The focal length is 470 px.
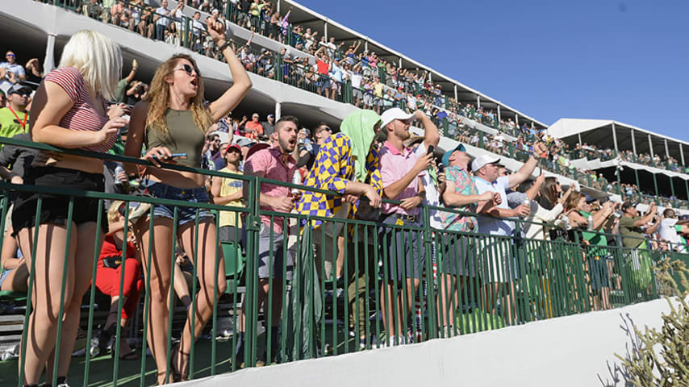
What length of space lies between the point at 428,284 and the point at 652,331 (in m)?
3.63

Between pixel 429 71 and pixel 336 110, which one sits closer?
pixel 336 110

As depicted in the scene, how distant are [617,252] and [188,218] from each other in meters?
6.81

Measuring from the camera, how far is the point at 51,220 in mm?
2205

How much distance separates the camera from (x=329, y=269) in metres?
4.22

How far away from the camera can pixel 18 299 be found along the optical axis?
3.72 meters

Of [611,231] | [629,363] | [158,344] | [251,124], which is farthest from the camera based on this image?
[251,124]

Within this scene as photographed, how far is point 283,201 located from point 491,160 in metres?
3.15

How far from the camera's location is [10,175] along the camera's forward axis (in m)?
2.80

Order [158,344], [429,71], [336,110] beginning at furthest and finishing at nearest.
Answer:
[429,71] → [336,110] → [158,344]

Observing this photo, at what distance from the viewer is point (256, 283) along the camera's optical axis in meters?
2.79

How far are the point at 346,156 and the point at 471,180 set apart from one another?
6.70 feet

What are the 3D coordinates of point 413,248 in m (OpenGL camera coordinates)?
(0.58, -0.46, -3.94)

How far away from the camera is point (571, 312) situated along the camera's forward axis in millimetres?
5719

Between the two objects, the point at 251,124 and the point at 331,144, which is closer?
the point at 331,144

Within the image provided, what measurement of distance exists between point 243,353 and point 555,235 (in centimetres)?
502

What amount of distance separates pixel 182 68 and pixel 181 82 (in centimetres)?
10

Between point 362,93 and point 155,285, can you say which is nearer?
point 155,285

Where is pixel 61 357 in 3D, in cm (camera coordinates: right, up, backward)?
(-142, -82, -235)

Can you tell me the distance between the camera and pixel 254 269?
2.83m

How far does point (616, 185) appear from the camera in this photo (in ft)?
112

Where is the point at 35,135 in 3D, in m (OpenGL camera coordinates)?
(-1.47, 0.27, -2.23)

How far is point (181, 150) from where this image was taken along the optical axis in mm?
2916
